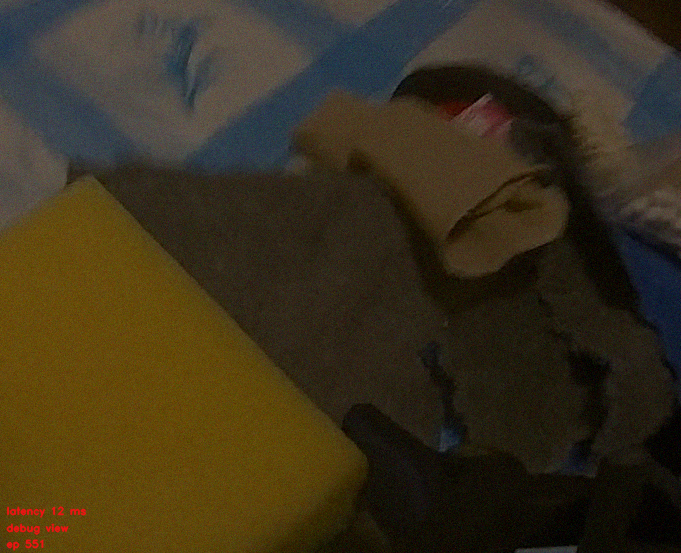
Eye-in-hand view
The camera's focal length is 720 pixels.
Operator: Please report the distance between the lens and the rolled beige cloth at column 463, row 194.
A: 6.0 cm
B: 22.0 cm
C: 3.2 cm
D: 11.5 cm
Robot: B
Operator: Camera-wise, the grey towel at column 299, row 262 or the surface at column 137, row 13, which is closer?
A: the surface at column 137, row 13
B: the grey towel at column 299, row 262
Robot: B
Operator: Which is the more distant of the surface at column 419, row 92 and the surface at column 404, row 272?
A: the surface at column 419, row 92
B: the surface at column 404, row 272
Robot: A
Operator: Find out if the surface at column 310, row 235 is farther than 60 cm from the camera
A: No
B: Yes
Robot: A
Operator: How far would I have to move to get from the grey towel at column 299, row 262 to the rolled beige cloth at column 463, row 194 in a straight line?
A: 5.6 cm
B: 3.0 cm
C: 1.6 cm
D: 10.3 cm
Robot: A
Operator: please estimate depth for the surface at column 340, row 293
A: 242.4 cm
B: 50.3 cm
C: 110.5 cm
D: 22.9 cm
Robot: D
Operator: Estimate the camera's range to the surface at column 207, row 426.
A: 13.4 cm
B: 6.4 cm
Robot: A
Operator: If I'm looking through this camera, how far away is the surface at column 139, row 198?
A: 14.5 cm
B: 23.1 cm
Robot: B
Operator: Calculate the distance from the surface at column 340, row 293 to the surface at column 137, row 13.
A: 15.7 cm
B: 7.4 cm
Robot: A
